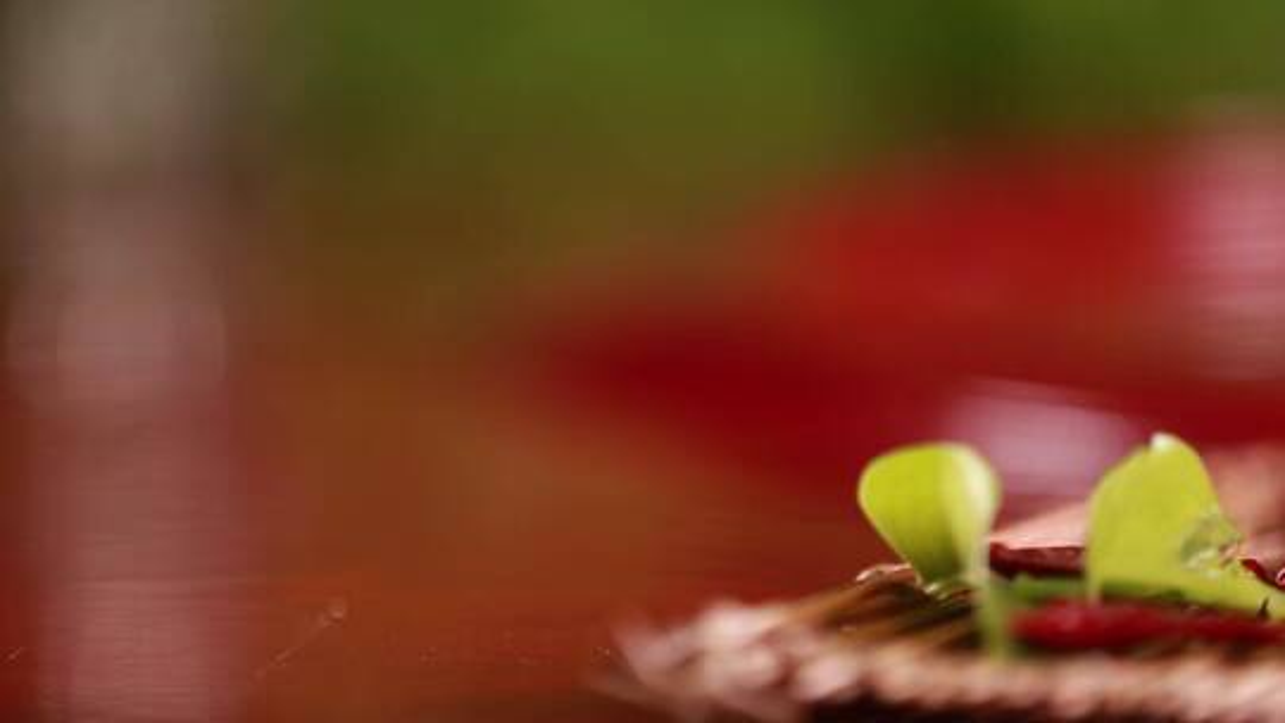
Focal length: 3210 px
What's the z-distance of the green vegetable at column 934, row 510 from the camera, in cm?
Roughly 38.5 cm.
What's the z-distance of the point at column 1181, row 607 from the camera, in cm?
Roughly 38.4 cm.
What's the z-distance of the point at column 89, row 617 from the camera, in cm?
Roughly 46.9 cm.
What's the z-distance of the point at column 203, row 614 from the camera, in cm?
Roughly 46.9 cm.
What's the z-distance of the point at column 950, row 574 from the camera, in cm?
Roughly 38.4 cm.
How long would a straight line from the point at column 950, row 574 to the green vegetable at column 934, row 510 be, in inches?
Best guess: 0.3 in.
